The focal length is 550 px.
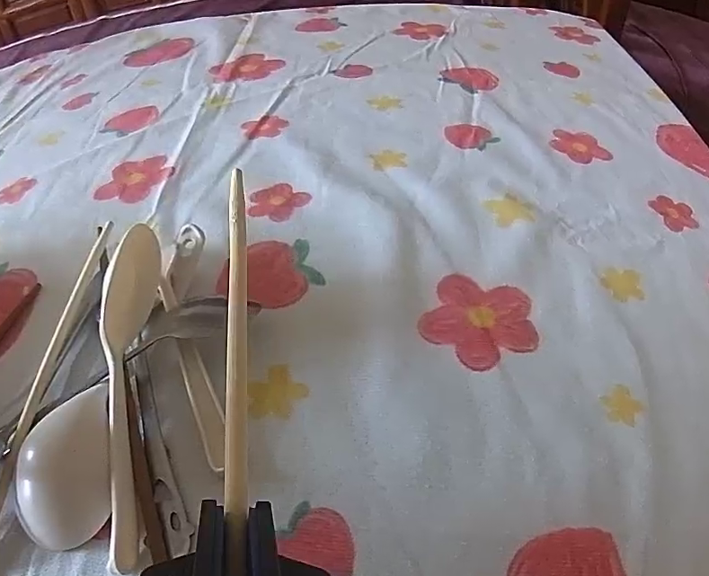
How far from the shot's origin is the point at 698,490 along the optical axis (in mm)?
186

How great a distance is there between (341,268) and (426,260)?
43 millimetres

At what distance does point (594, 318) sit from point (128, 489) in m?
0.22

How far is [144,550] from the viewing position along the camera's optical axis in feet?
0.58

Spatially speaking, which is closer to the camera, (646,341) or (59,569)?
(59,569)

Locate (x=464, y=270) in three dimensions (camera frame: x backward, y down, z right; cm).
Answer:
(-27.3, -0.9, 5.5)

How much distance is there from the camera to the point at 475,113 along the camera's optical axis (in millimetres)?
388

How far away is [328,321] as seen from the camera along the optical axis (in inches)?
9.92

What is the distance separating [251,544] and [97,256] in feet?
0.77

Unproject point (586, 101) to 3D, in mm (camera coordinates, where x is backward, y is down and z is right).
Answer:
(-408, -156, 193)

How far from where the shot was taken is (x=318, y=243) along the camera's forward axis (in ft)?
0.95

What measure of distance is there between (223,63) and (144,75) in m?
0.08

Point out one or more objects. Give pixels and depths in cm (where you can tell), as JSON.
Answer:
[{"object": "strawberry tablecloth", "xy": [508, 315], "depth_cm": 25.1}, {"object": "pale bamboo chopstick", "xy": [235, 352]}]

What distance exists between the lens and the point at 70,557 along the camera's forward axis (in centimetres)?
17.3

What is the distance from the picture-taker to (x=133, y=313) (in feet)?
0.75

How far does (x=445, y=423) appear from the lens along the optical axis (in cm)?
21.3

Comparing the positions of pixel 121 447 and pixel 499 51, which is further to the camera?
pixel 499 51
